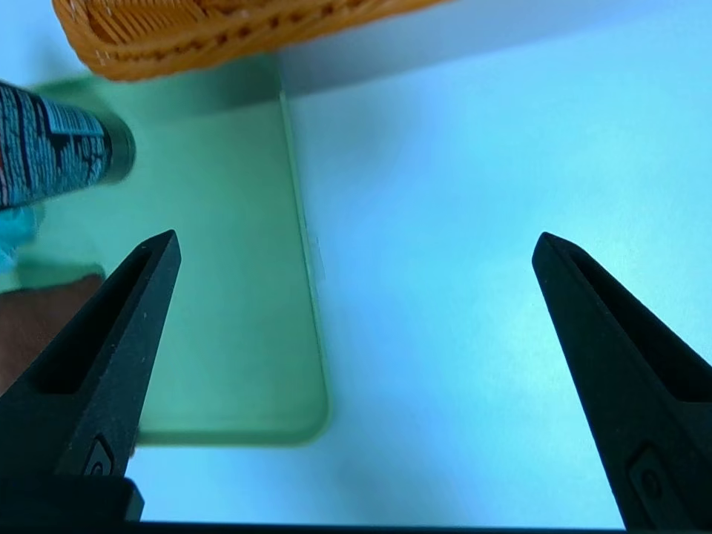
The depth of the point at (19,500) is 2.2 in.
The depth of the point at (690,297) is 11.2 in.
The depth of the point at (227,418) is 13.5 in.
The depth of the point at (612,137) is 11.0 in.
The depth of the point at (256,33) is 8.2 in.
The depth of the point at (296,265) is 12.4 in.
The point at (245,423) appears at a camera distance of 13.4 in.
